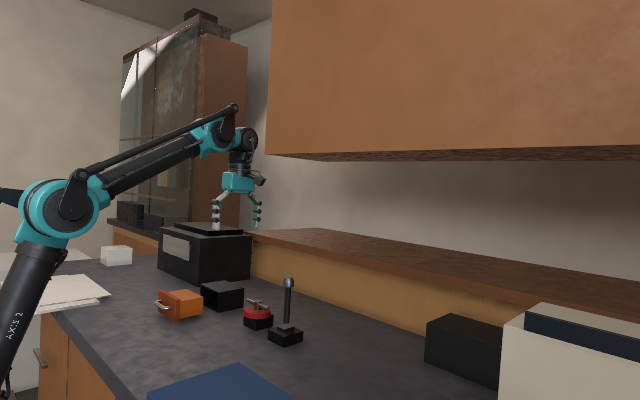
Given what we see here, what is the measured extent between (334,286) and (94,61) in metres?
3.343

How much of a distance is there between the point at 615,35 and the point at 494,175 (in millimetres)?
1115

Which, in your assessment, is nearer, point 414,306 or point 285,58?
point 414,306

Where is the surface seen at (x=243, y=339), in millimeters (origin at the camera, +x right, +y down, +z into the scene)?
(-267, 487, 1333)

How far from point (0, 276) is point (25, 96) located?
5.713 feet

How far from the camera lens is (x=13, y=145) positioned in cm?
323.5

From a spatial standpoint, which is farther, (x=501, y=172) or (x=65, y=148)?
(x=65, y=148)

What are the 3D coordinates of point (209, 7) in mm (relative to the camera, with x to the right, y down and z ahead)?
(-1011, -1761, 3489)

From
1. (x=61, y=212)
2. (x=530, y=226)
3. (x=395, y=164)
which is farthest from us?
(x=395, y=164)

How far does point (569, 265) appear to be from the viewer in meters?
1.899

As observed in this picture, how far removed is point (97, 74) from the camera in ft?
11.955

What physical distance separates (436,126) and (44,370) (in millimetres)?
2333

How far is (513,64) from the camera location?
1299 mm

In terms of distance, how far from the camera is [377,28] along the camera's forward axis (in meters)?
1.703

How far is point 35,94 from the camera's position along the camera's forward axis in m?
3.318

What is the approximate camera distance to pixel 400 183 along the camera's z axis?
2.594 meters

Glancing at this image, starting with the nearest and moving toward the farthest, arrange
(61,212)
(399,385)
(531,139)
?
(61,212)
(399,385)
(531,139)

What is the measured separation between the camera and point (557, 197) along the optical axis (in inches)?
76.41

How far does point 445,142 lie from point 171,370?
1211 mm

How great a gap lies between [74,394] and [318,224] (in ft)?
6.362

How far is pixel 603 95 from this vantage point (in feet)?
3.685

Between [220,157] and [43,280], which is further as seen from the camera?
[220,157]

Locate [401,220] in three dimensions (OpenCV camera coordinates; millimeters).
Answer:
(552, 139, 2583)
